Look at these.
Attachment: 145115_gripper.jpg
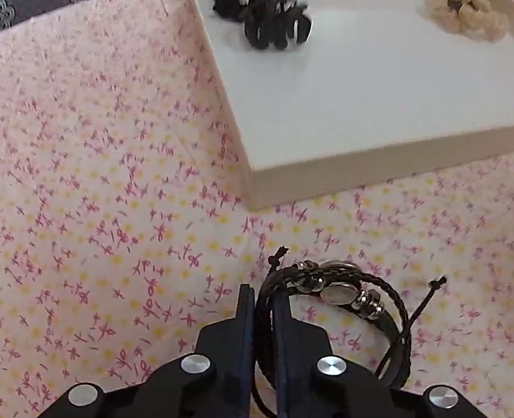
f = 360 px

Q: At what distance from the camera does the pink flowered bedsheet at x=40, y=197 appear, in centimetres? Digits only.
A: 17.8
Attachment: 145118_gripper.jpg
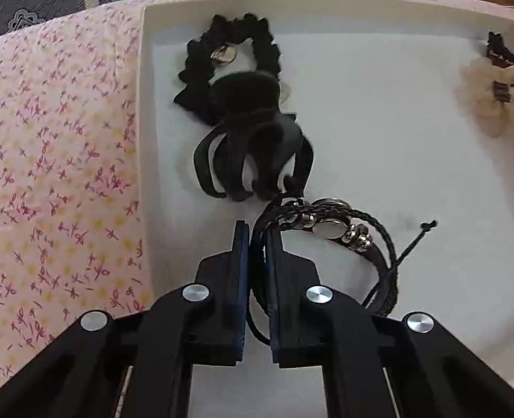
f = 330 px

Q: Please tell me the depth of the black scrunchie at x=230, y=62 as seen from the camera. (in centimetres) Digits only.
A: 16.9
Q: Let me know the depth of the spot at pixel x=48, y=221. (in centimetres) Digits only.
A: 14.0
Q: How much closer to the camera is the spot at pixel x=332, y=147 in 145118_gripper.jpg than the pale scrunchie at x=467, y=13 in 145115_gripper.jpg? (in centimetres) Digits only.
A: 7.8
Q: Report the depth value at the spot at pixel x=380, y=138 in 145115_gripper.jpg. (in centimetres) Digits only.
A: 19.6
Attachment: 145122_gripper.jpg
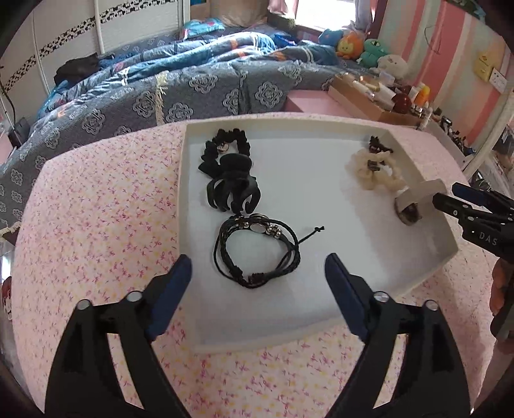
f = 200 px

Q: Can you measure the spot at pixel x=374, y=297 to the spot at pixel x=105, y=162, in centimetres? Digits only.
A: 32.3
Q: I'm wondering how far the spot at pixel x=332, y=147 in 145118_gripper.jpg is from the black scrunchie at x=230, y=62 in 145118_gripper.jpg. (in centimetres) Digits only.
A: 7.4
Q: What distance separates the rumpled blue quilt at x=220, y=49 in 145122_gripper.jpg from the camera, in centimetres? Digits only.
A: 84.3
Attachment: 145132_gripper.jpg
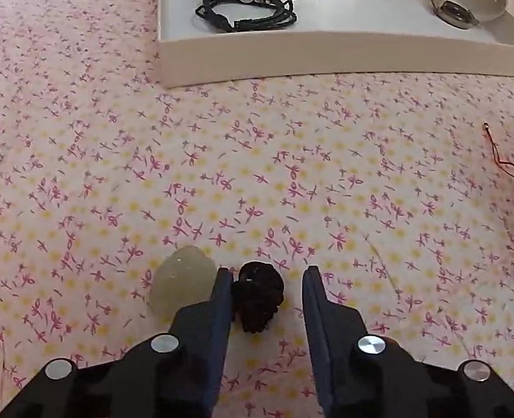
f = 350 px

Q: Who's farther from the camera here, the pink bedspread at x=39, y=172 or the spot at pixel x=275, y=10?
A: spot at pixel x=275, y=10
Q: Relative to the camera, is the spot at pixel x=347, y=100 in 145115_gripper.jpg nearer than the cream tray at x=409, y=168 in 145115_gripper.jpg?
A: No.
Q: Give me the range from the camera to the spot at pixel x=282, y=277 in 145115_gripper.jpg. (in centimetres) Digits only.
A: 14.1
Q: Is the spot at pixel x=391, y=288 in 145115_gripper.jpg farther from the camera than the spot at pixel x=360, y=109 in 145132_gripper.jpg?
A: No.
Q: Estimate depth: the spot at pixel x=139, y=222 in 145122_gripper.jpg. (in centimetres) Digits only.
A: 17.9
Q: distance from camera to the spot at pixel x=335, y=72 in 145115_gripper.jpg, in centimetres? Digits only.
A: 22.4
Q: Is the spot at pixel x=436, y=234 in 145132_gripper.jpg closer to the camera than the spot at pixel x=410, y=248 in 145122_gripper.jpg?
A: Yes.
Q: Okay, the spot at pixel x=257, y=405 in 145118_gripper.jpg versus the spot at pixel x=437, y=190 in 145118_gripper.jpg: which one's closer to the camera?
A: spot at pixel x=257, y=405 in 145118_gripper.jpg
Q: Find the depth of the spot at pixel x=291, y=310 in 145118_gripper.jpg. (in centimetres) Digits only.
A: 8.1
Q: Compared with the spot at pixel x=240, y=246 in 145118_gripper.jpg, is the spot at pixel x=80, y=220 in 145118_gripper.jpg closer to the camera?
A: No.
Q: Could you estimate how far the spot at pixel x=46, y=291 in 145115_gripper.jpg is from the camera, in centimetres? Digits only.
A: 15.2
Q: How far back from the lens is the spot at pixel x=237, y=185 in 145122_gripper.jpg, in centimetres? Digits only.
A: 17.7
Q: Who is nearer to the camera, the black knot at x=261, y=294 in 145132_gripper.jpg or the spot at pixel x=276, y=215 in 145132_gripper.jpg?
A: black knot at x=261, y=294 in 145132_gripper.jpg
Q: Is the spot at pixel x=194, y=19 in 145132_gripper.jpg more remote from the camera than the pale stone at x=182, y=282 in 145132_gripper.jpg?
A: Yes.
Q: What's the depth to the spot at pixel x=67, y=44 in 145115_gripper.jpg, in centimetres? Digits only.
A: 25.3
